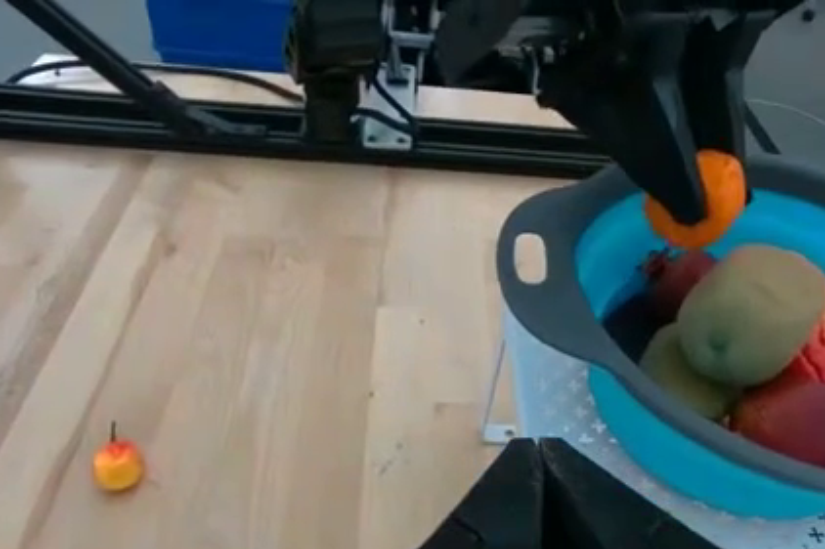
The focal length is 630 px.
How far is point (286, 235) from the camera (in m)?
0.58
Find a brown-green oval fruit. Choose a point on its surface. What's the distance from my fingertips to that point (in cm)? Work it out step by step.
Where the fingertips would meet: at (533, 462), depth: about 10.9 cm
Brown-green oval fruit: at (749, 315), depth: about 22.8 cm
Forward = object depth - fingertip depth = 22.8 - 10.9 = 11.9 cm
Right of the fingertips: about 9.0 cm
Down from the fingertips: about -3.3 cm
Total distance = sqrt(forward^2 + right^2 + down^2) = sqrt(11.9^2 + 9.0^2 + (-3.3)^2) = 15.3 cm
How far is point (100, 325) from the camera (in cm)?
48.2
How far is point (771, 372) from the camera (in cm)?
23.4
